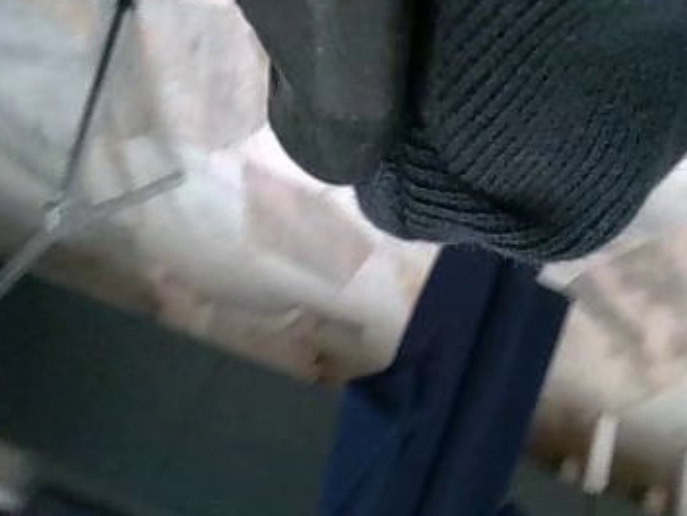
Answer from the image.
<question>How far off is the spot at pixel column 235, row 103 from whoever took this picture? (in meters)</question>
<answer>~1.23 m</answer>
<question>Which of the spot at pixel column 200, row 113 and the spot at pixel column 490, row 427 is the camera farther from?</question>
<answer>the spot at pixel column 200, row 113</answer>
<question>How far is the spot at pixel column 169, row 68 beyond the spot at pixel column 474, row 293 as seen from the camera? (in meters)</question>
<answer>~0.35 m</answer>
<question>Estimate the true distance between the spot at pixel column 474, row 293 and the spot at pixel column 490, row 427. (in meters)</question>
<answer>~0.15 m</answer>
<question>Figure out whether the spot at pixel column 185, row 88 or the spot at pixel column 515, row 303 is nearer the camera.</question>
<answer>the spot at pixel column 515, row 303</answer>
